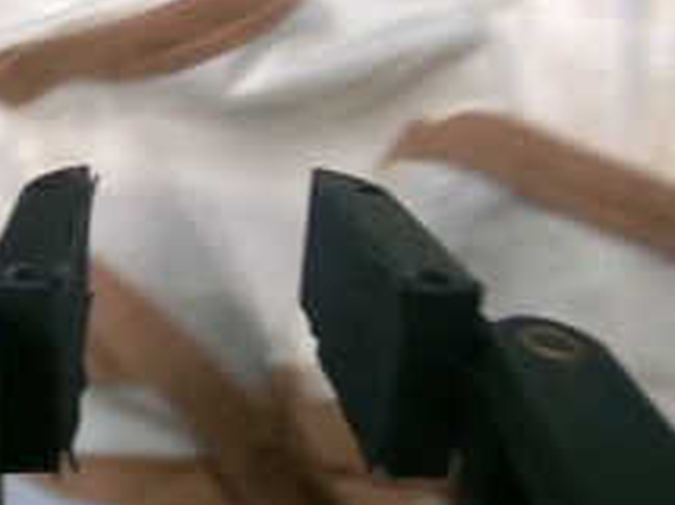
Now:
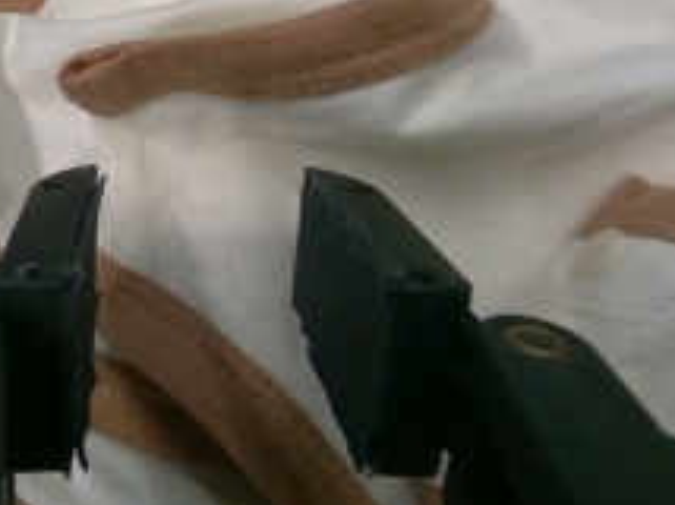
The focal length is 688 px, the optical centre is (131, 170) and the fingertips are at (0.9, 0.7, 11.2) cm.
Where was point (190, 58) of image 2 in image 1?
[73, 51]
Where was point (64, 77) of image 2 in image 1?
out of view
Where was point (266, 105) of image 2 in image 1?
[135, 85]
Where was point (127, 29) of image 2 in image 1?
[30, 35]
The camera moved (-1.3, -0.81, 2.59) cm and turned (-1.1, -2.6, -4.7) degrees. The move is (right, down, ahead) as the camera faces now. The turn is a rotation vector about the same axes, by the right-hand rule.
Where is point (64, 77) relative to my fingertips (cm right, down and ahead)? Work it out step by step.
In image 1: out of view, so can't triangulate
Depth ≈ 13.6 cm
Right of the camera = (x - centre x) × depth / focal length = (64 - 131) × 13.6 / 688 = -1.3 cm
Down from the camera = (y - centre y) × depth / focal length = (77 - 170) × 13.6 / 688 = -1.8 cm
Offset = (right, down, depth) - fingertips = (-1.3, -1.8, 13.6) - (0.9, 0.7, 11.2) = (-2.2, -2.5, 2.4) cm
Is that point where the fingertips would close? no
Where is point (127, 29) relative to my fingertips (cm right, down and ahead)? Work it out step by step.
In image 1: (30, 35)
Lens distortion: small
Corrected for the turn = (30, 35) rotated by (1.1, 2.6, 4.7) degrees = (73, 15)
Parallax in x = 73 - 127 = -54 px
Pixels from centre = 73 - 131 = -58 px
Depth = (focal length × move right - pixels from centre × move ahead) / parallax = (688 × (-1.3) - (-58) × 2.59) / (-54) = (-894.4 - (-150.22)) / (-54) = -744.18 / (-54) = 13.8 cm
Right of the camera = (x - centre x) × depth / focal length = (127 - 131) × 13.8 / 688 = -0.1 cm
Down from the camera = (y - centre y) × depth / focal length = (29 - 170) × 13.8 / 688 = -2.8 cm
Offset = (right, down, depth) - fingertips = (-0.1, -2.8, 13.8) - (0.9, 0.7, 11.2) = (-1.0, -3.5, 2.6) cm
Is that point where the fingertips would close? no
